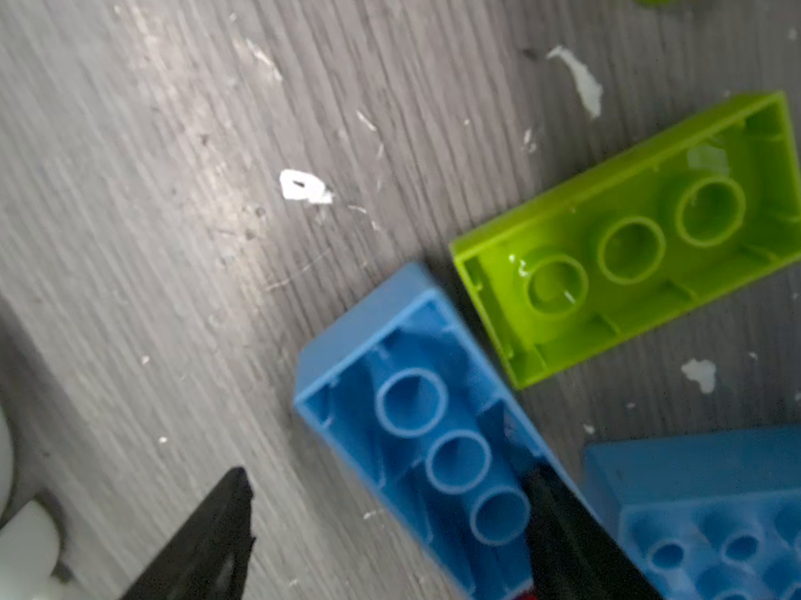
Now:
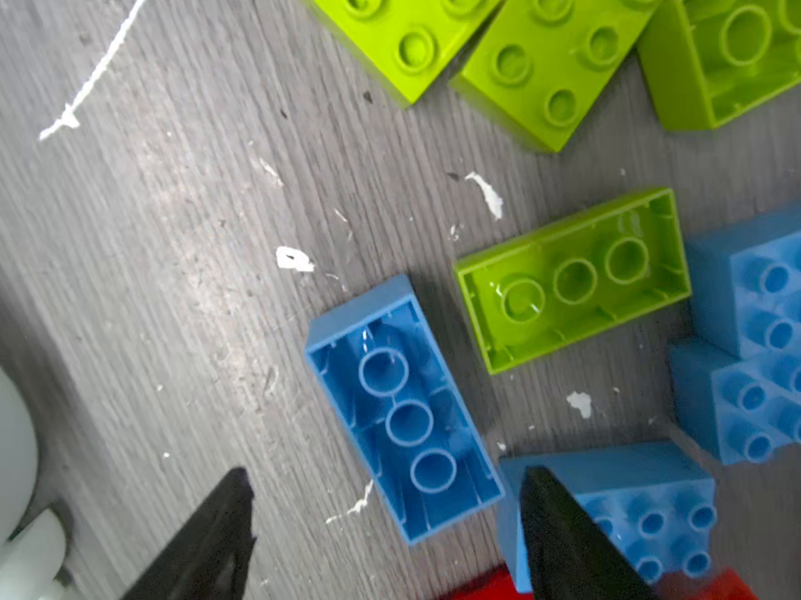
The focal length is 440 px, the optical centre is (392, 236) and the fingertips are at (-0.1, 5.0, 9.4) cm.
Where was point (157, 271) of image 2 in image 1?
[125, 209]
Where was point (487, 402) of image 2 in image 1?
[567, 379]
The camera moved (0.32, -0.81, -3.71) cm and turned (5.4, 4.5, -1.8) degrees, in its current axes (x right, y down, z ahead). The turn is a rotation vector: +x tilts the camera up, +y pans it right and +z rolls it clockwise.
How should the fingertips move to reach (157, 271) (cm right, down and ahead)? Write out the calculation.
Same point in image 1: (125, 209)
Lens distortion: small
With the camera's turn undone = (125, 209) rotated by (-5.4, -4.5, 1.8) degrees = (76, 241)
Disparity in x = 76 − 157 = -81 px
Pixels from centre = 76 − 392 = -316 px
Depth = (focal length × move right − pixels from centre × move ahead) / disparity = (440 × 0.32 − (-316) × (-3.71)) / (-81) = (140.8 − 1172.36) / (-81) = -1031.56 / (-81) = 12.7 cm
Right of the camera = (x − centre x) × depth / focal length = (157 − 392) × 12.7 / 440 = -6.8 cm
Down from the camera = (y − centre y) × depth / focal length = (271 − 236) × 12.7 / 440 = 1.0 cm
From the fingertips = (right, down, depth) − fingertips = (-6.8, 1.0, 12.7) − (-0.1, 5.0, 9.4) = (-6.7, -4.0, 3.3) cm
If I closed now, would that point be between the fingertips? no
